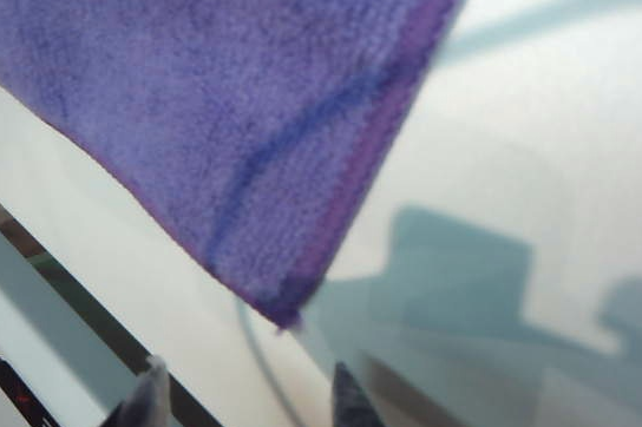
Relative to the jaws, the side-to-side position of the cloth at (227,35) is 0.7 centimetres left.
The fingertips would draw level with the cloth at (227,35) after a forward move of 4.0 centimetres.
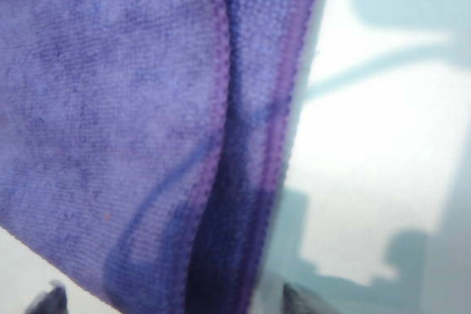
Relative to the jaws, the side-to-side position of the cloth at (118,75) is 2.1 centimetres left.
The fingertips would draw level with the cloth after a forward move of 4.9 centimetres.
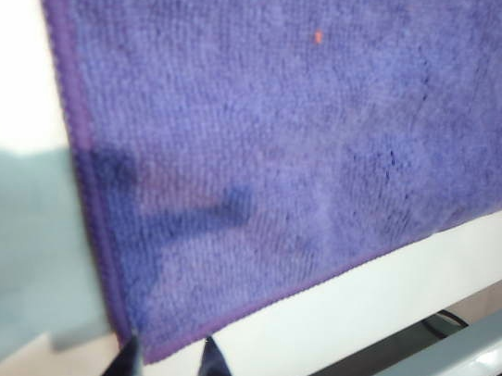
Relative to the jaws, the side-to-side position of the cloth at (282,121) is 2.9 centimetres right.
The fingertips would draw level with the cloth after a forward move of 5.1 centimetres.
